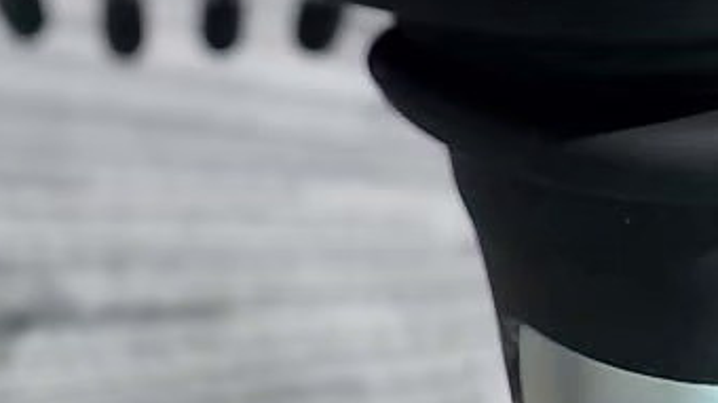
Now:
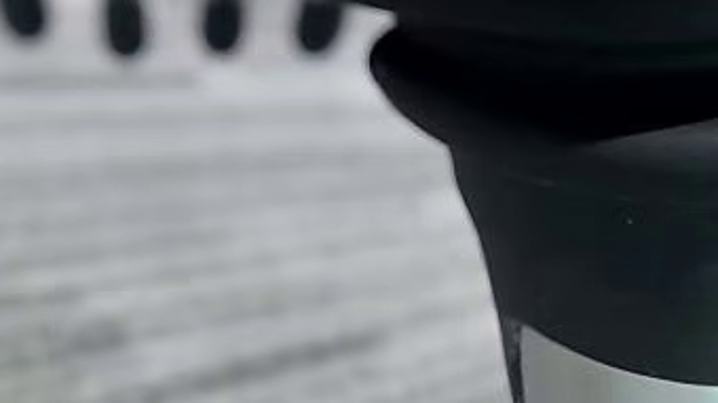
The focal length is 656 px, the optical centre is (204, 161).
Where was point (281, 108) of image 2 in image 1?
[180, 73]
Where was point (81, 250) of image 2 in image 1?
out of view
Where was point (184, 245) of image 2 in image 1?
[34, 185]
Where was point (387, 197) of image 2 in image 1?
[267, 179]
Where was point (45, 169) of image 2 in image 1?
out of view
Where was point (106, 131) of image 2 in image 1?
out of view
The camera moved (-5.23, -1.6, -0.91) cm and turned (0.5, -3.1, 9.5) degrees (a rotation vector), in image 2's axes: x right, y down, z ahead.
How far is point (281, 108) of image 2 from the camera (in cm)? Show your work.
Match in image 1: (180, 73)
Lens distortion: small
Corrected for the turn = (180, 73) rotated by (-0.5, 3.1, -9.5) degrees = (202, 81)
Disparity in x = 202 - 281 = -79 px
Pixels from centre = 202 - 204 = -2 px
Depth = (focal length * move right - pixels from centre * move ahead) / disparity = (656 * (-5.23) - (-2) * (-0.91)) / (-79) = (-3430.88 - 1.82) / (-79) = -3432.7 / (-79) = 43.5 cm
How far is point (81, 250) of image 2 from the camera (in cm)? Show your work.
Match in image 1: out of view, so can't triangulate
Depth by eye: about 31.0 cm
